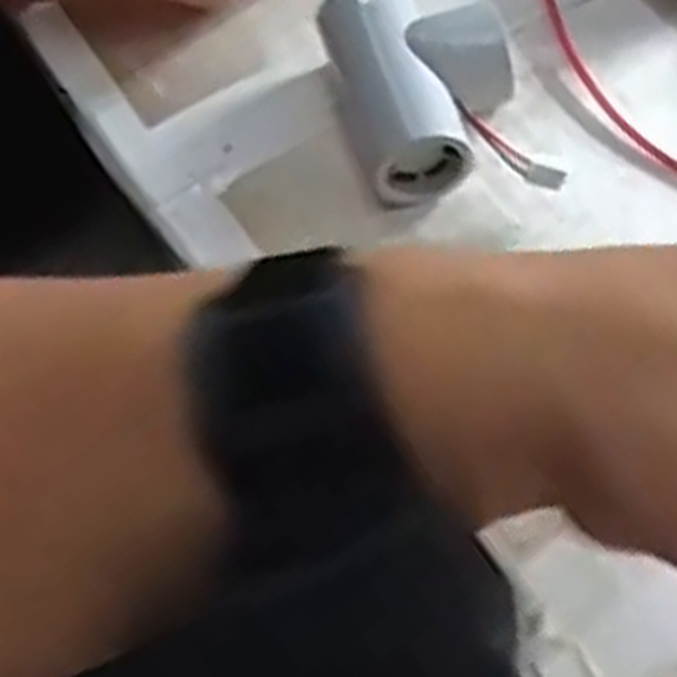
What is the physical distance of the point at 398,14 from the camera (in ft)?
1.430

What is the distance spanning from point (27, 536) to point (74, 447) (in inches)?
0.79

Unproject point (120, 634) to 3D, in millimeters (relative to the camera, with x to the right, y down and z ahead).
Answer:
(-44, 60, 280)

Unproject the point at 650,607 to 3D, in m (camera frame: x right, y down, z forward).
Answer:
(0.083, 0.071, 0.347)

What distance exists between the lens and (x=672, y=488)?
226 mm

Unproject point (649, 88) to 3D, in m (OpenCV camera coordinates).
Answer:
(0.108, -0.087, 0.449)

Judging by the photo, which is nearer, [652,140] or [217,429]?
[217,429]

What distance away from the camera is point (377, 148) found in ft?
1.367

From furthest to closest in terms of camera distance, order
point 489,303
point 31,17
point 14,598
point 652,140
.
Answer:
point 31,17, point 652,140, point 14,598, point 489,303

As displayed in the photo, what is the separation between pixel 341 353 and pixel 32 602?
3.16 inches

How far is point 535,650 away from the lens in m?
0.347

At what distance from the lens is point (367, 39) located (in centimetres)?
43.7

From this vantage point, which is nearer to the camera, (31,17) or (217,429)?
(217,429)

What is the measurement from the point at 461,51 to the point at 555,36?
0.055m

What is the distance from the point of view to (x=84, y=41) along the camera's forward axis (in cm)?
49.2

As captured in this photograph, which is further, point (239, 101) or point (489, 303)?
point (239, 101)

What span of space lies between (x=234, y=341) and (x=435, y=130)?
18.0 cm

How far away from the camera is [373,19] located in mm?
435

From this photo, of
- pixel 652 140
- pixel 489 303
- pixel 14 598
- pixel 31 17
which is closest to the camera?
pixel 489 303

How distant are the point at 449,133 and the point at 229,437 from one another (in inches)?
7.63

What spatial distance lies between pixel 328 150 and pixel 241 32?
68 millimetres

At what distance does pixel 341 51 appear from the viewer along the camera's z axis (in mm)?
446

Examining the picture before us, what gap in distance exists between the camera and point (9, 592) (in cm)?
26.8
